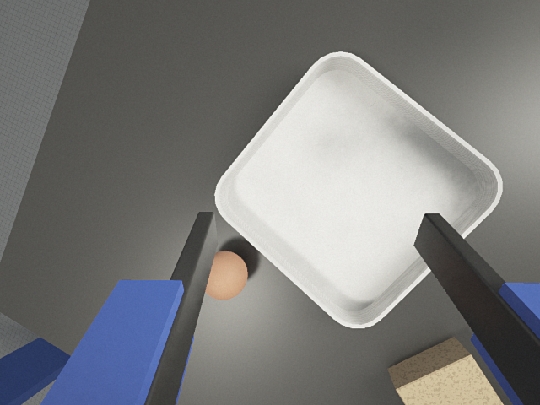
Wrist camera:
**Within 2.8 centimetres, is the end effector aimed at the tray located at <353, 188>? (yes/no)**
no

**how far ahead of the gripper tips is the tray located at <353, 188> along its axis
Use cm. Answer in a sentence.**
The approach depth from the fingertips to the tray located at <353, 188> is about 11.0 centimetres.

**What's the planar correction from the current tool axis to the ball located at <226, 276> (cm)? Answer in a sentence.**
For the TCP to aim directly at the ball located at <226, 276>, the required in-plane correction is 5.4 centimetres left and 9.1 centimetres down.

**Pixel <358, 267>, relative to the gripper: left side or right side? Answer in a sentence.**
To line up with pixel <358, 267>, the gripper must shift right.

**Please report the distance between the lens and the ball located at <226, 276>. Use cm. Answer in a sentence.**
The depth of the ball located at <226, 276> is 21.5 centimetres.

